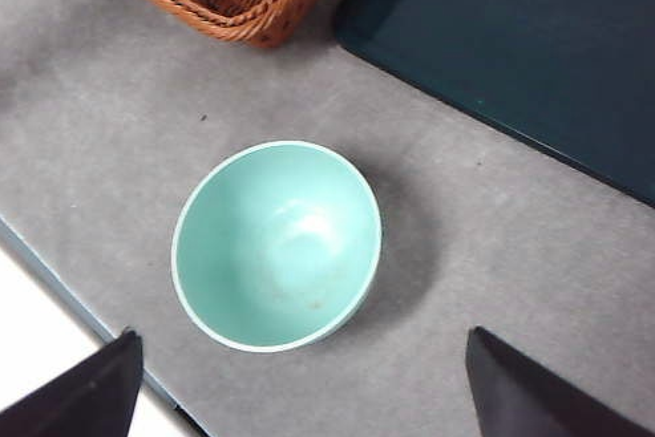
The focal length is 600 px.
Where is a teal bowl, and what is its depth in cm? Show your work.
Location: (277, 239)
Edges: (276, 142), (276, 351)
Apparent span = 351 − 142 = 209 px
Real span ≈ 12.1 cm
Depth = focal length × real span ÷ apparent span = 600 × 12.1 ÷ 209 = 34.7 cm
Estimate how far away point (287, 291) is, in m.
0.370
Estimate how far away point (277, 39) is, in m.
0.425
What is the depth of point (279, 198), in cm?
38.1
